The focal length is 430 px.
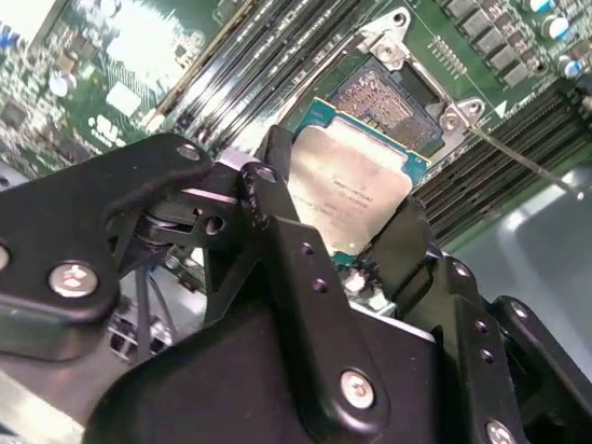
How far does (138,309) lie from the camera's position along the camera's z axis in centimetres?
22.7

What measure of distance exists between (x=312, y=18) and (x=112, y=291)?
156 millimetres

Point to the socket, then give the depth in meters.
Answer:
(383, 96), 0.195 meters

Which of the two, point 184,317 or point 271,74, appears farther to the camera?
point 184,317

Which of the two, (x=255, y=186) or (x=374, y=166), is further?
(x=374, y=166)

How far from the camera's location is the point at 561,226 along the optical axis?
20.4 centimetres

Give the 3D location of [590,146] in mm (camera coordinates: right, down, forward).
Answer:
(146, -38, 204)

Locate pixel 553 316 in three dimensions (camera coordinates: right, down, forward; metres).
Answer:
(0.110, 0.040, 0.178)

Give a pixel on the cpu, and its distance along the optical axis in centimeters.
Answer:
(353, 191), 14.3 centimeters

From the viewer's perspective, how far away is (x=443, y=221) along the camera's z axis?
0.233 m

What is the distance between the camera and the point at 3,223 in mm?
64

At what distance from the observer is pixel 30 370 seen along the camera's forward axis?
5.8 cm

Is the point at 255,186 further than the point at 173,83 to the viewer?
No

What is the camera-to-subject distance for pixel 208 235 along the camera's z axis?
10.6 centimetres

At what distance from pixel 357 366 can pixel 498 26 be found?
174 millimetres

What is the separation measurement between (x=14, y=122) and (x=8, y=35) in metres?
0.044

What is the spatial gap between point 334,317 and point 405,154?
0.264 feet

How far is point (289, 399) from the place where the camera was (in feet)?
0.211

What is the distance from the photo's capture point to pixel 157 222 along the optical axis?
0.329 feet
